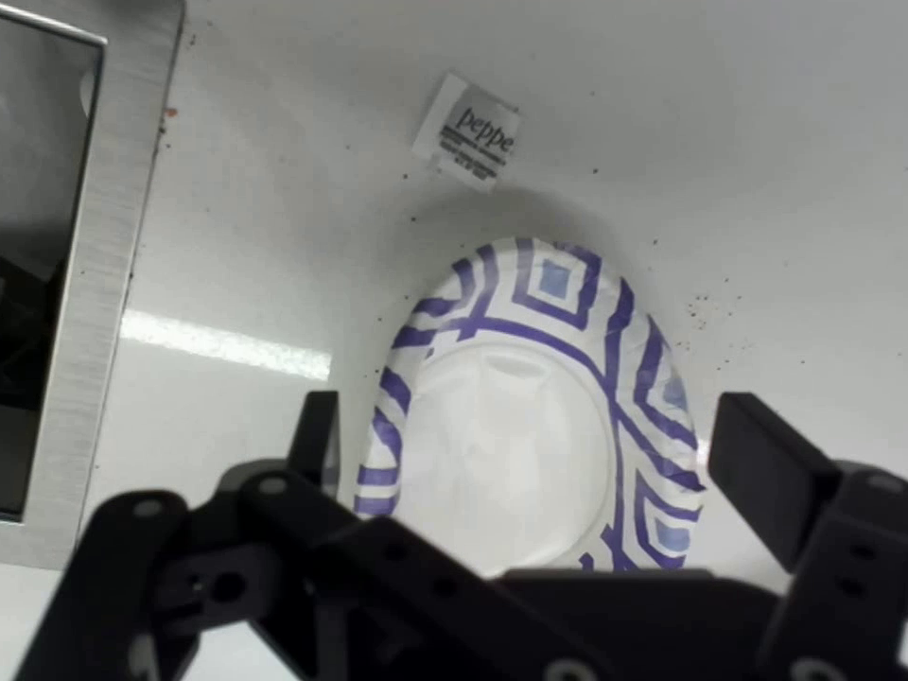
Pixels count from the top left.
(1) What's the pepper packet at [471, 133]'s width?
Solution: About 30 mm.
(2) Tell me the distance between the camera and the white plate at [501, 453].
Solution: About 255 mm.
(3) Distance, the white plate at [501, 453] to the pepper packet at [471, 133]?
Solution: About 114 mm.
